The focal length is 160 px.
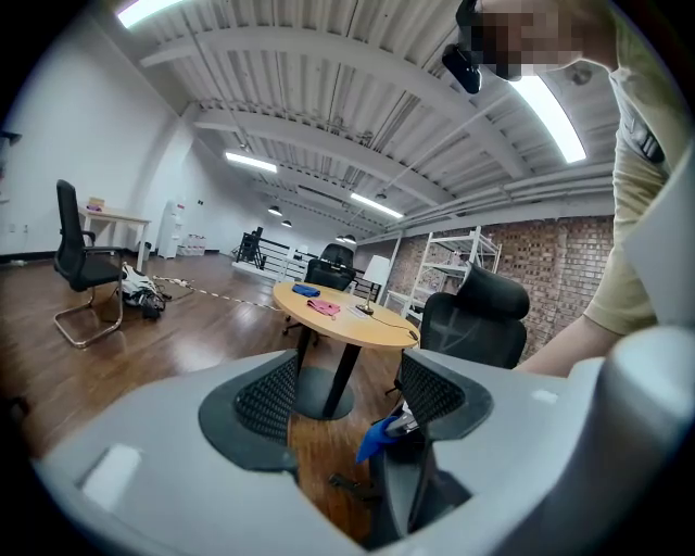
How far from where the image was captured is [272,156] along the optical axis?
327.1 cm

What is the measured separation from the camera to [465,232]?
2.580 metres

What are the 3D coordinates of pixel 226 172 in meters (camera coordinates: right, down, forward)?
(-3.403, -2.815, 3.484)

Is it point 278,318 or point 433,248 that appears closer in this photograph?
point 278,318

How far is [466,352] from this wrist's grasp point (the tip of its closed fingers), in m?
0.557

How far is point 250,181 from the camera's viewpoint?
4.594m

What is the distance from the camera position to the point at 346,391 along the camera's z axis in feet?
3.841

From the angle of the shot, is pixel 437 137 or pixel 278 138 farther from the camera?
pixel 278 138

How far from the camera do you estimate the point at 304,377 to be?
119.1 centimetres

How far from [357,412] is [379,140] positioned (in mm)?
3240

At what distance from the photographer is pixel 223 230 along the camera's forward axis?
4.452 meters

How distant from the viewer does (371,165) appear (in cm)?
233.4

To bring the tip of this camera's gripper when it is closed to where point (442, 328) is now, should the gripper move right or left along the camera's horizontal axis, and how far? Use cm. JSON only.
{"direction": "right", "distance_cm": 29.0}

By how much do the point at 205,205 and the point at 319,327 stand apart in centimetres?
488.3

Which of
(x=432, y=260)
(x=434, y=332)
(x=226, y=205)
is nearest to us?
(x=434, y=332)

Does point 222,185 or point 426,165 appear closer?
point 426,165

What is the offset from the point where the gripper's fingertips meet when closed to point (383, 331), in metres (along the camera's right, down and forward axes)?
(0.165, 0.237, 0.664)

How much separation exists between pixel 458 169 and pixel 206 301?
4003 mm

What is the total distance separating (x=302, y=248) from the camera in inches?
136.68

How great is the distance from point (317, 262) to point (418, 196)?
231.5 cm

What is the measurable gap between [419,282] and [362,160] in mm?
2616

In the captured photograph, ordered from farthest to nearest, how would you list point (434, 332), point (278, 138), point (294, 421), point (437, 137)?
point (278, 138), point (437, 137), point (294, 421), point (434, 332)

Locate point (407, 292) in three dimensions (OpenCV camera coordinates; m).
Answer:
(1.429, 0.475, 3.824)

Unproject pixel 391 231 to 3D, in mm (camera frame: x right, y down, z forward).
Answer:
(1398, -1360, 5192)

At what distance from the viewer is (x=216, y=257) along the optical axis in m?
3.979

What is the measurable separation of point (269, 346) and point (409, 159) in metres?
3.216

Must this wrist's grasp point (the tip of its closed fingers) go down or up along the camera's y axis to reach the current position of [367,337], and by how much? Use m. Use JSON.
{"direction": "down", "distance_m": 0.213}
